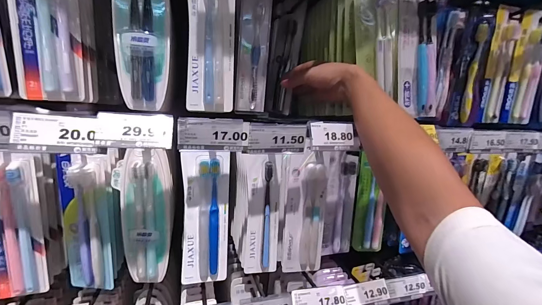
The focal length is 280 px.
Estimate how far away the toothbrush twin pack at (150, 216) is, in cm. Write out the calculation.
Endpoints: (147, 148), (147, 283)
Physical span ≈ 20.1 cm
Span in pixels = 283 - 148 = 135 px
Distance = focal length * physical span / span in pixels = 280 * 20.1 / 135 = 41.7 cm
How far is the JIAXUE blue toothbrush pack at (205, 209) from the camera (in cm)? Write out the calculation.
Endpoints: (205, 150), (205, 282)
Physical span ≈ 20.0 cm
Span in pixels = 282 - 150 = 132 px
Distance = focal length * physical span / span in pixels = 280 * 20.0 / 132 = 42.4 cm
